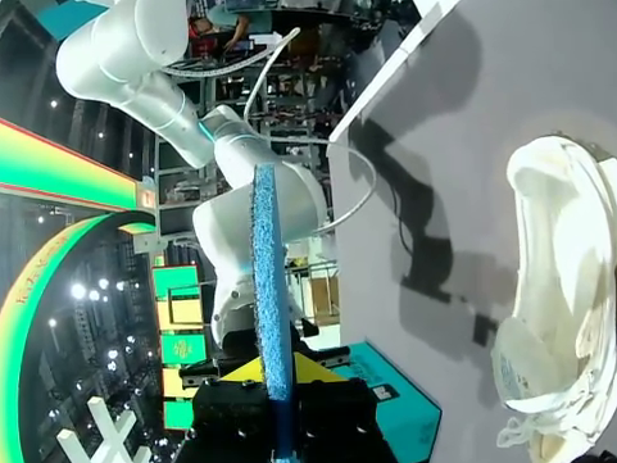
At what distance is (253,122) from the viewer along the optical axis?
2.25 meters

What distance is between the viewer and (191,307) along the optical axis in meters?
2.27

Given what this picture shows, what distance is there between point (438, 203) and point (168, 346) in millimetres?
7766

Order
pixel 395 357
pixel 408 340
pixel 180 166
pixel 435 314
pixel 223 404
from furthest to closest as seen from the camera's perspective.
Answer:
pixel 180 166 → pixel 395 357 → pixel 408 340 → pixel 435 314 → pixel 223 404

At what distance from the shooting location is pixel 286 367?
7.5 centimetres

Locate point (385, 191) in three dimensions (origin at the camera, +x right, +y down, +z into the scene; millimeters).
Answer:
(163, -86, 560)

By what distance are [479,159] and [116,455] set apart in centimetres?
646.5

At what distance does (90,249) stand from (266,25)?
480.1cm

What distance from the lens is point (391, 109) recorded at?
19.22 inches

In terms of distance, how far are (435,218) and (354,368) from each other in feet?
1.21

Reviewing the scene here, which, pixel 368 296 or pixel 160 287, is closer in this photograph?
pixel 368 296

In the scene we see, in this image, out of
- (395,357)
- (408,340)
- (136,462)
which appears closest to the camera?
(408,340)

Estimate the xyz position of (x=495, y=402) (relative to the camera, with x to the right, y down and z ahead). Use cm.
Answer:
(24.7, 21.0, 23.5)

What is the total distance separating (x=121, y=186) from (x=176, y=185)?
4427mm

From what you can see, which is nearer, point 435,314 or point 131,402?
point 435,314

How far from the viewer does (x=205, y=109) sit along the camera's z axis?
7.030 feet

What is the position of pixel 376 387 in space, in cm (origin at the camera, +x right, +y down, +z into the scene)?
(13.7, 30.1, 45.4)

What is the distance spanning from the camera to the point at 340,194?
2.840 ft

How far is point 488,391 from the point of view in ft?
0.83

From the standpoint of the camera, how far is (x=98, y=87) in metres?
0.25

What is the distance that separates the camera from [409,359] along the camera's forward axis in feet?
1.54

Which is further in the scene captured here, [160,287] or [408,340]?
[160,287]

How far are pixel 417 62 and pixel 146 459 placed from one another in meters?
7.44
